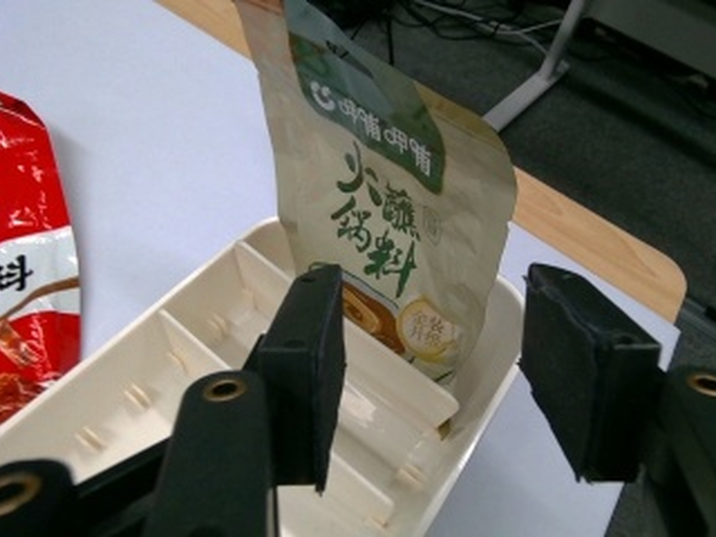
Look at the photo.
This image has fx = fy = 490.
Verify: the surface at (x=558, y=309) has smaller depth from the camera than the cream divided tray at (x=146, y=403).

yes

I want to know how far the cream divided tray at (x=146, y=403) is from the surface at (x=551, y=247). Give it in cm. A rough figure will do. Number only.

29

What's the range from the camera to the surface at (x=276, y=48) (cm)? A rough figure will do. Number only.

18

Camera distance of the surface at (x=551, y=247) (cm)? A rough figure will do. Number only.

36

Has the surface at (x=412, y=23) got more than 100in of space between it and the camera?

no

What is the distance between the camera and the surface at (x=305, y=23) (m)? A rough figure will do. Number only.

0.16

